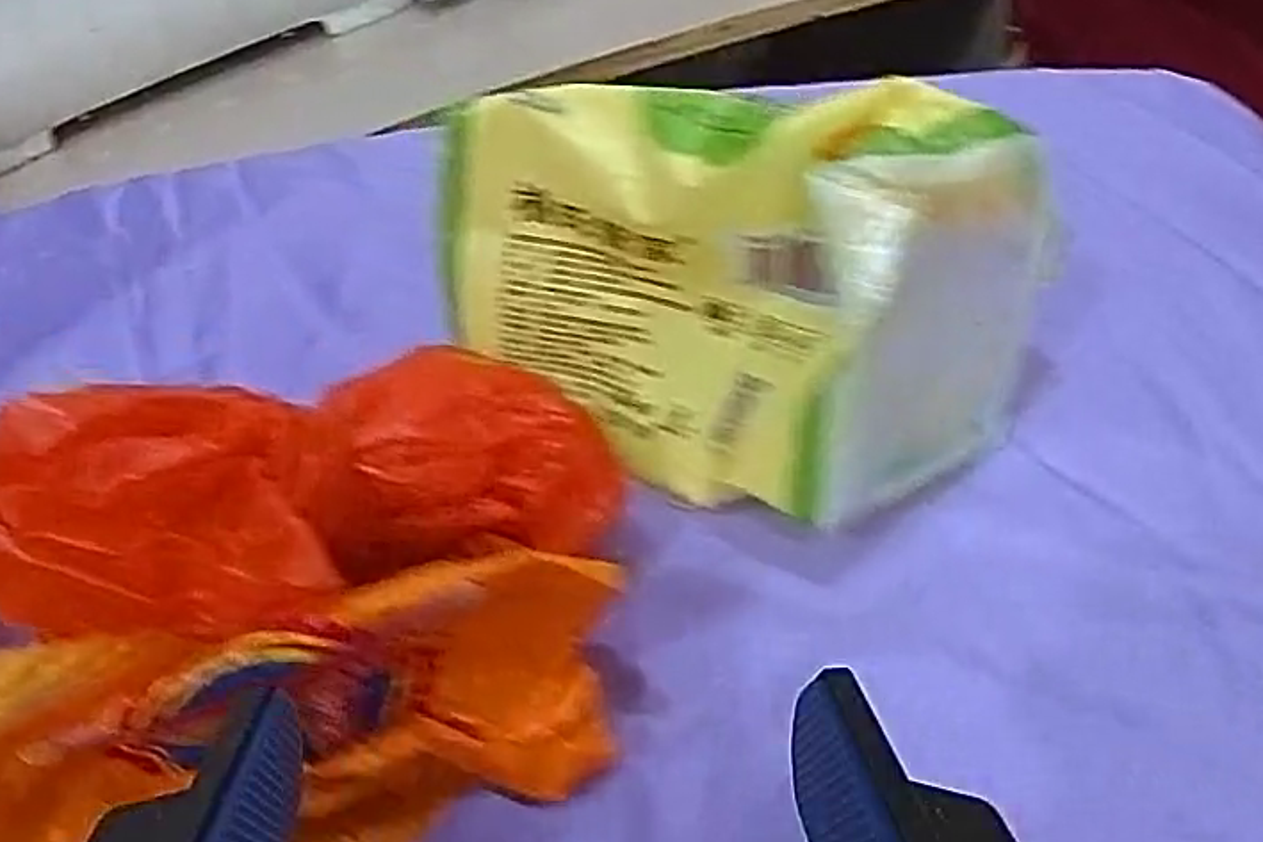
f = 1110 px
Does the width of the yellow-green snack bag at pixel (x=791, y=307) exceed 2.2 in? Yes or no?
Yes
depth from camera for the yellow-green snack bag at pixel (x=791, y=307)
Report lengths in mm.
276 mm
